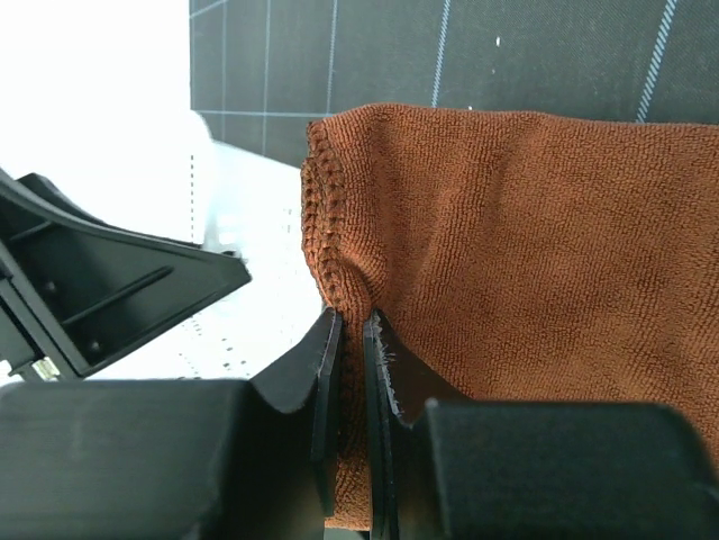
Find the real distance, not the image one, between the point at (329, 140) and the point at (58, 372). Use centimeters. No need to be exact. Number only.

15

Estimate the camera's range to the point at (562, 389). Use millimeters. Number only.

144

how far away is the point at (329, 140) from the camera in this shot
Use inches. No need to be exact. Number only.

5

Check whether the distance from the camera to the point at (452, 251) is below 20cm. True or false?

true

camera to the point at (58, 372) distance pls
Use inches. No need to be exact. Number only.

7

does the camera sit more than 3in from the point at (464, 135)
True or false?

true

